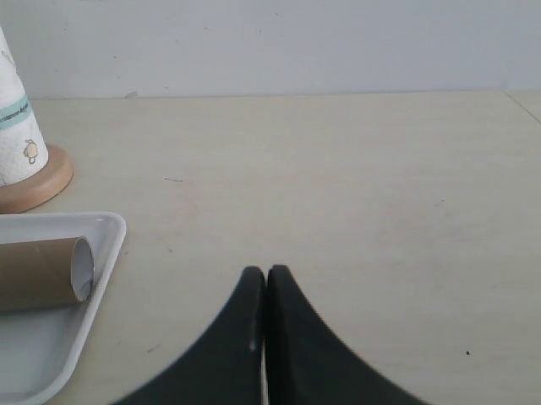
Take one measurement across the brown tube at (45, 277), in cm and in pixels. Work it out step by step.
Physical size ≈ 5.0 cm
Endpoints: (42, 240), (48, 306)
Apparent size = √((48 − 42)² + (306 − 240)²) = 66 px
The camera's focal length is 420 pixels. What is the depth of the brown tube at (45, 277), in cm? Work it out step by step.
Distance = focal length × physical size ÷ apparent size = 420 × 5.0 ÷ 66 = 31.8 cm
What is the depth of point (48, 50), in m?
0.630
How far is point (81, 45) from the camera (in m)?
0.626
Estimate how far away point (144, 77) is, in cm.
65.6
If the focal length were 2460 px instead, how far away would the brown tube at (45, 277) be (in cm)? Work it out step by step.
Distance = focal length × physical size ÷ apparent size = 2460 × 5.0 ÷ 66 = 186.4 cm
